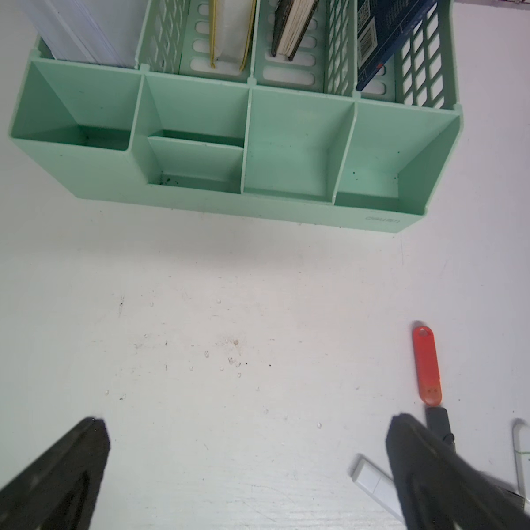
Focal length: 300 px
> Checking alignment with the translucent orange drive at <423, 335>: does the arm go left or right?
[A] right [B] left
A
> Along the gripper's pointing direction, would the translucent orange drive at <423, 335> lie beyond a 7.4 cm advance?
[A] No [B] Yes
B
